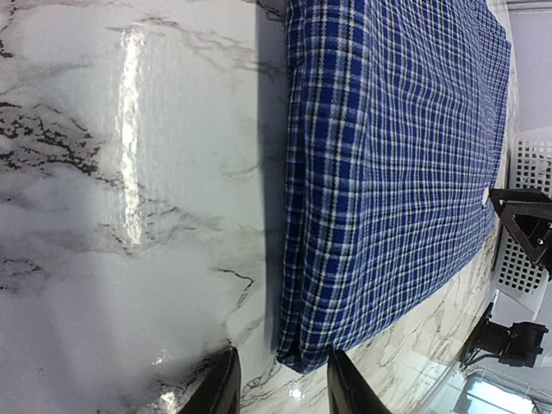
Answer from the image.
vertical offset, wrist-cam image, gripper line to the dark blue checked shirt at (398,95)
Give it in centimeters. 8.7 cm up
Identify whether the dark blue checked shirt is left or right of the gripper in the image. right
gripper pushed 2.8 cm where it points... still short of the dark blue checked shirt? yes
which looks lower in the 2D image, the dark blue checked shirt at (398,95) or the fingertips the fingertips
